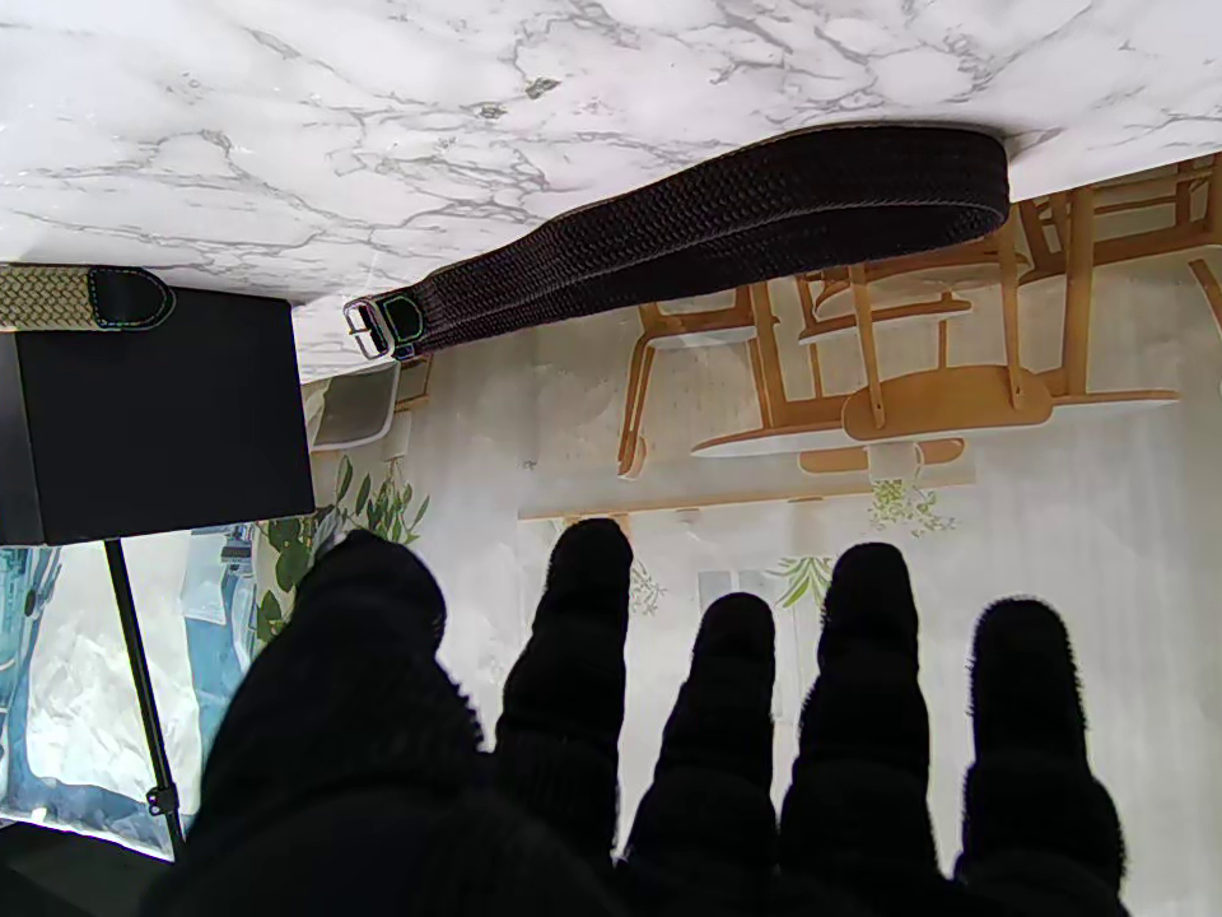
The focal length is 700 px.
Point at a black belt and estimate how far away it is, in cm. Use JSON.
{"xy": [848, 192], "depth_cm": 29.2}
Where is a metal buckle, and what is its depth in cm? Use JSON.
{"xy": [368, 329], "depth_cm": 48.8}
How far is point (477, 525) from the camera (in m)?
0.841
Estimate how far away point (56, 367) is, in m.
0.372
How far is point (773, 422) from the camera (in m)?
0.689
